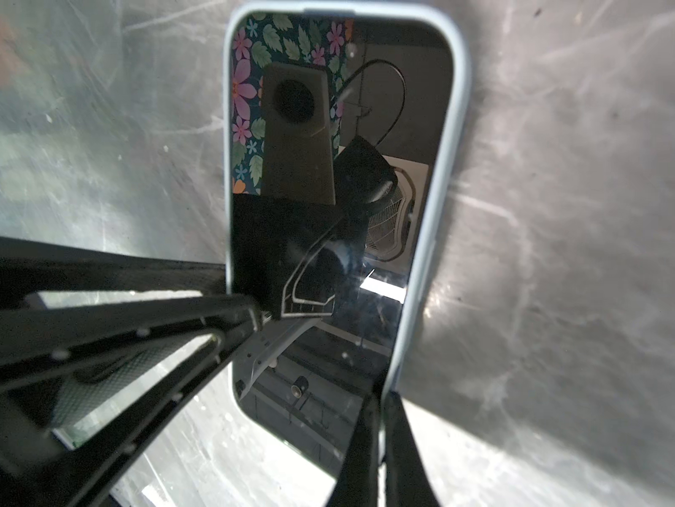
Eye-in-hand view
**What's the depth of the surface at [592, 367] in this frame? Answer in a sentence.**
It's 65 millimeters away.

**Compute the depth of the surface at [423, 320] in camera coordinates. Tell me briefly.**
88 millimeters.

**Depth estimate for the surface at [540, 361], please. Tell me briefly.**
72 millimeters.

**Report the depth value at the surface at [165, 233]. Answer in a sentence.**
Its depth is about 154 millimeters.

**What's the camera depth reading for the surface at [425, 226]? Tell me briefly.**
Close to 77 millimeters.

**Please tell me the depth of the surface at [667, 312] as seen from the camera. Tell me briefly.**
Somewhere near 54 millimeters.

